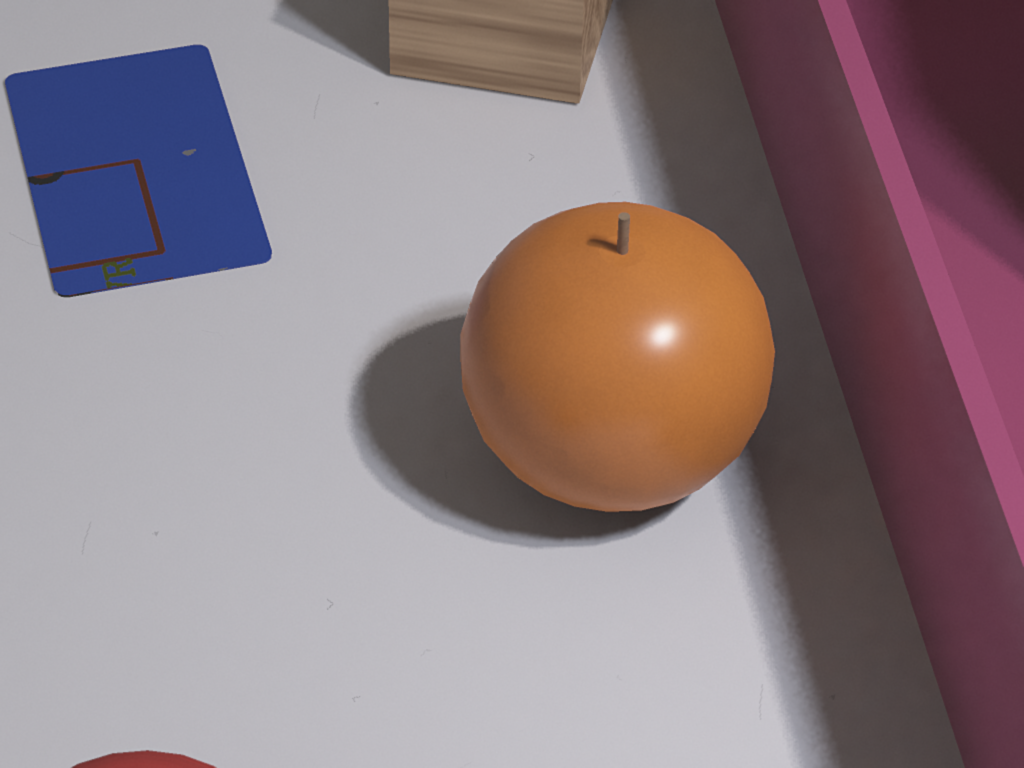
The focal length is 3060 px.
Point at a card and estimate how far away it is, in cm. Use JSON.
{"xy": [135, 171], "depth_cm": 77.3}
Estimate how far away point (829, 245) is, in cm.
72.1
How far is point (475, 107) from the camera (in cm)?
79.4
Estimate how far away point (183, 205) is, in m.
0.765
